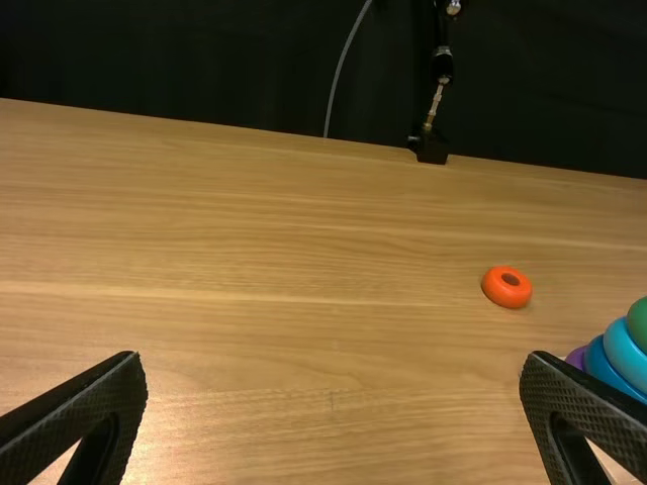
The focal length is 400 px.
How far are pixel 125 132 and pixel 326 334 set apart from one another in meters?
0.39

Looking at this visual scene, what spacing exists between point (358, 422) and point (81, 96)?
0.66m

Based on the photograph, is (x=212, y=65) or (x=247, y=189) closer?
(x=247, y=189)

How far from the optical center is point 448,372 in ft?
0.93

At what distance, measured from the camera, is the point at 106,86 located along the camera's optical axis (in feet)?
2.04

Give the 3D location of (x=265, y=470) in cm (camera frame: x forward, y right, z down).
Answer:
(20.9, -3.3, 12.3)

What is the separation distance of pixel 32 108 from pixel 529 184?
0.70 meters

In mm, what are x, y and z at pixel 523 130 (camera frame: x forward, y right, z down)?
(748, 374, -209)

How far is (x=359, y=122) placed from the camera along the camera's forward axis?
690 mm

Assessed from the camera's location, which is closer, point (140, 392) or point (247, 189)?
point (140, 392)

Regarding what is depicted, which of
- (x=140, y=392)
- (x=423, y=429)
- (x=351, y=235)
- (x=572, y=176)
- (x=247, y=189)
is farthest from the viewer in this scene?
(x=572, y=176)

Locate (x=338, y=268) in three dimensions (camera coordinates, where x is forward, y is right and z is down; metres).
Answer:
(0.359, 0.010, 0.025)

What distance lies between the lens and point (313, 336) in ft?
0.95

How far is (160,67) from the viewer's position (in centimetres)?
61.2

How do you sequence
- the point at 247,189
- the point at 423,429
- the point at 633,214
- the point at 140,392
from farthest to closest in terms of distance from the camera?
1. the point at 633,214
2. the point at 247,189
3. the point at 423,429
4. the point at 140,392

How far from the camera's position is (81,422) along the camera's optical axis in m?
0.06

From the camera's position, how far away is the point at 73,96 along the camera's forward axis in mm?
626

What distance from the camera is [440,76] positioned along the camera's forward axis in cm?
57.8

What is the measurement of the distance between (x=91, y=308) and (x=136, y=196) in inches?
6.01

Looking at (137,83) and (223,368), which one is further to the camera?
(137,83)

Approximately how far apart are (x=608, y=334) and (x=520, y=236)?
0.24 metres

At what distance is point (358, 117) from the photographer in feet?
2.24

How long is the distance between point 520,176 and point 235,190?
45.3 cm
